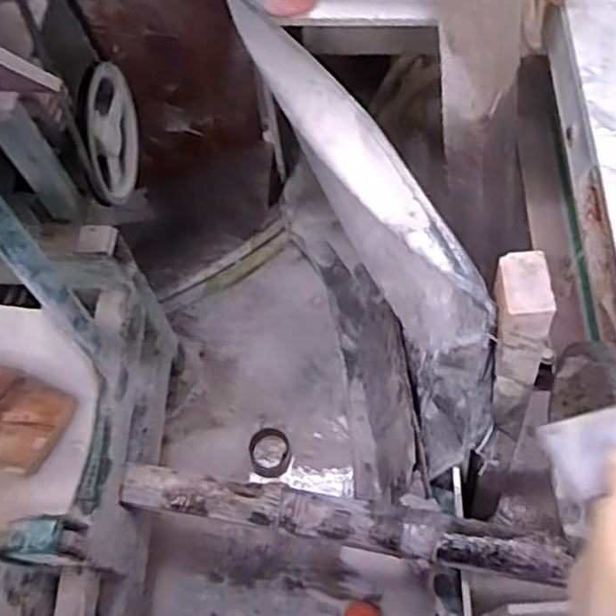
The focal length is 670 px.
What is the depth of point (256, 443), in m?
1.370
